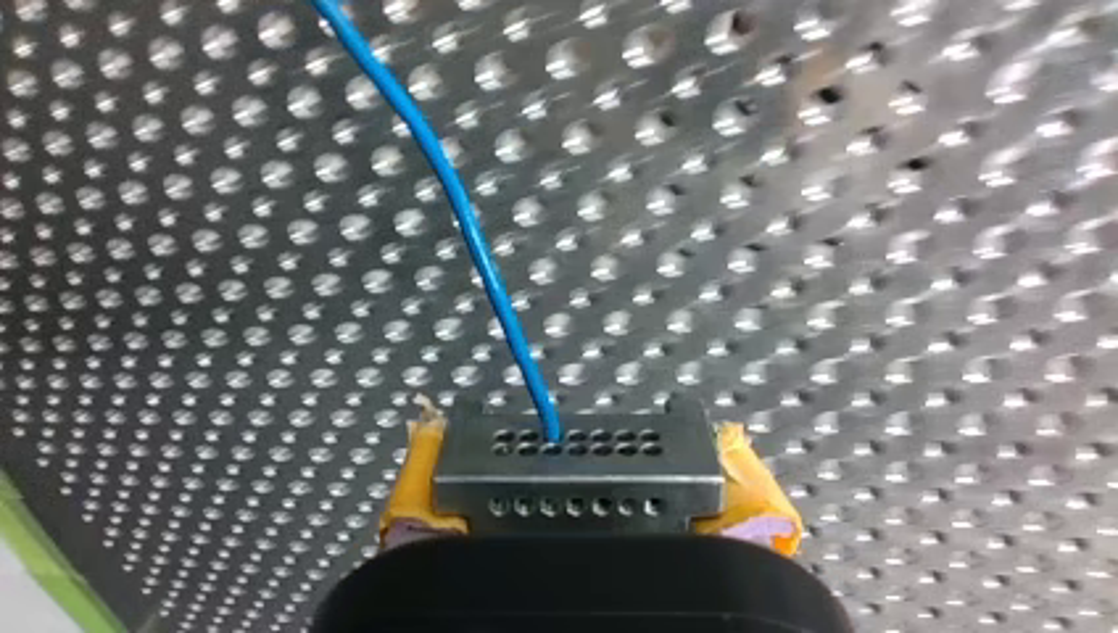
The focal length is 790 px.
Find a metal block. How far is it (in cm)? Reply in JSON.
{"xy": [626, 478], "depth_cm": 11.0}
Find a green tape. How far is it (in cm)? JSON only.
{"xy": [25, 536], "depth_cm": 44.8}
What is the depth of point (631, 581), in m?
0.080
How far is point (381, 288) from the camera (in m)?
0.262
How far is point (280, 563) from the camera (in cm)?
38.9
